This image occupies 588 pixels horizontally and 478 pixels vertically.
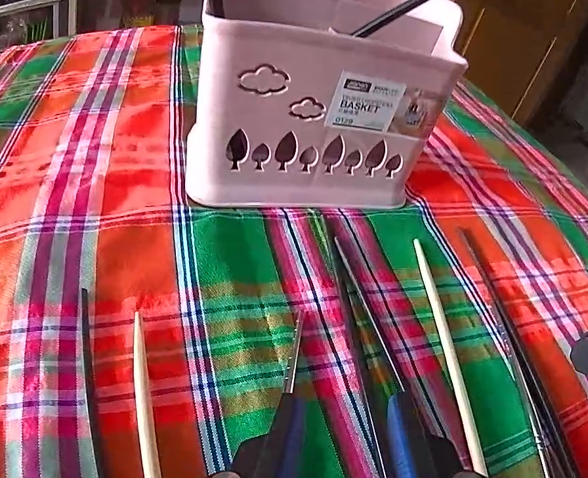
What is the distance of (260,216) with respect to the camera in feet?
0.763

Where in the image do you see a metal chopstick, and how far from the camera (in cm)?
[296,360], 16.9 cm

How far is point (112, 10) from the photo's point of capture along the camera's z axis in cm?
111.4

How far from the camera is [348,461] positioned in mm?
141

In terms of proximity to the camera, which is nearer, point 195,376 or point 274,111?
point 195,376

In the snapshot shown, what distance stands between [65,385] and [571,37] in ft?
6.832

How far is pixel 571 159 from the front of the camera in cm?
252.0

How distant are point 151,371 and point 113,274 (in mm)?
56

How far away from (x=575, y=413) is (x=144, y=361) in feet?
0.743

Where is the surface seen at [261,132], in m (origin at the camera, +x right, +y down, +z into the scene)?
(-0.019, -0.058, 0.215)

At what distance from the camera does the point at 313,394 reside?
0.529 feet

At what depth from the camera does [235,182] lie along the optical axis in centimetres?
23.4

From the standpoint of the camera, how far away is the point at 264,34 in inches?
6.82

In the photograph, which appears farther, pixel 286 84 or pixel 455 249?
pixel 455 249

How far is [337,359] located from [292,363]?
0.074 feet

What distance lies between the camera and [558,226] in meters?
0.303

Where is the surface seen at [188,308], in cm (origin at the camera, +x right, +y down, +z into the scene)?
(-4.9, 3.1, 18.1)

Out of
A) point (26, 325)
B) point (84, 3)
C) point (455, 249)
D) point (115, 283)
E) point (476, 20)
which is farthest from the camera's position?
point (476, 20)
